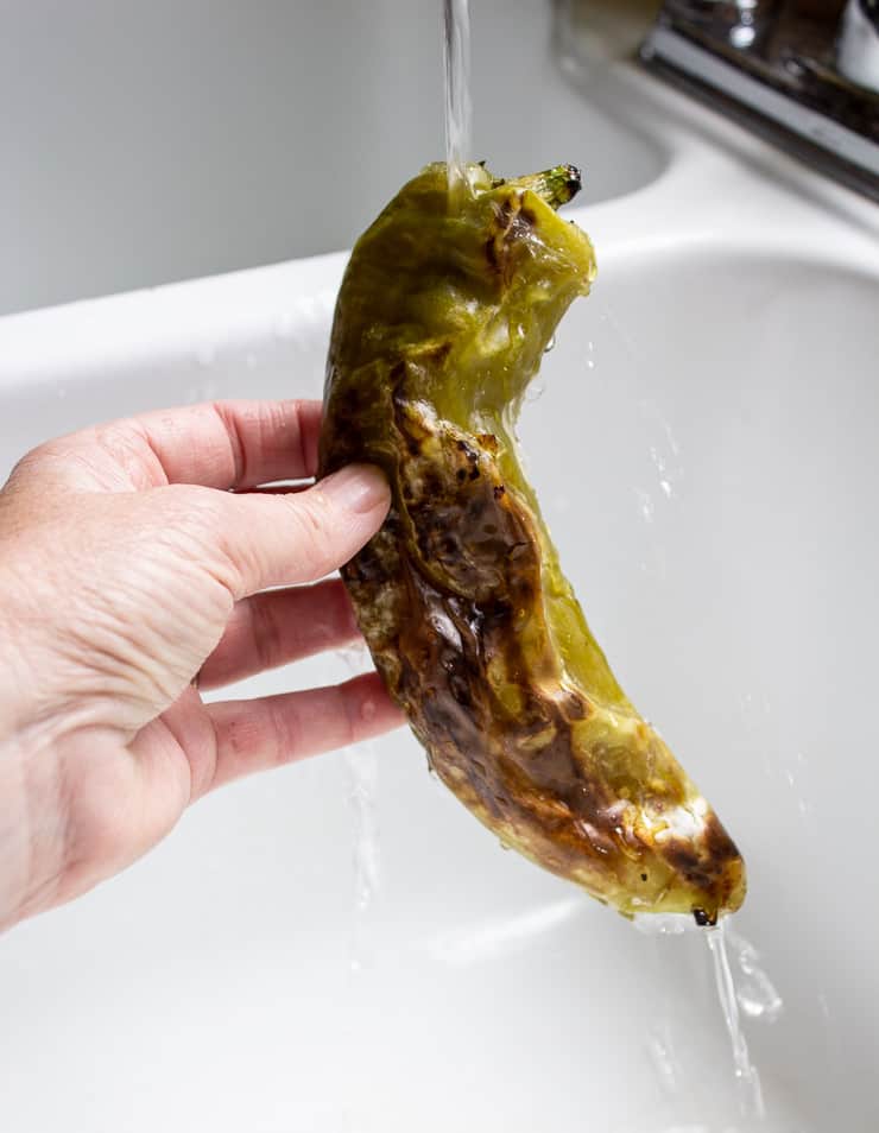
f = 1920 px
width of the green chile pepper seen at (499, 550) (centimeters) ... 4.5
